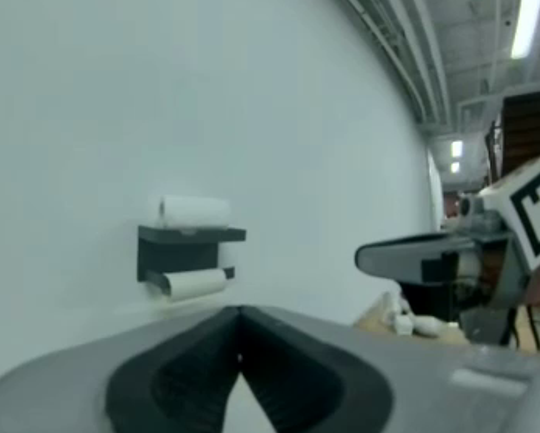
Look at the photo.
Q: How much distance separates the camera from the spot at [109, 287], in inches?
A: ~11.9 inches.
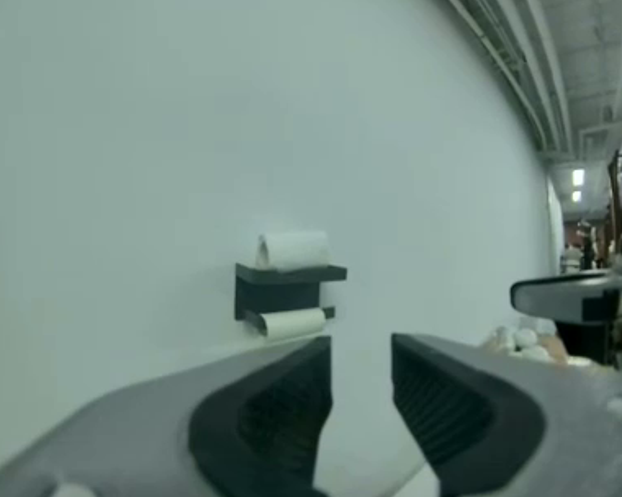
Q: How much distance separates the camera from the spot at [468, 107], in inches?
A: ~37.5 inches.
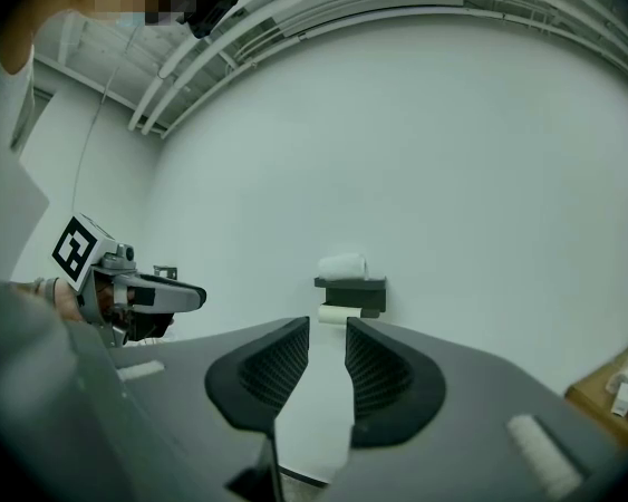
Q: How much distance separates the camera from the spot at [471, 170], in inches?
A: ~12.5 inches.
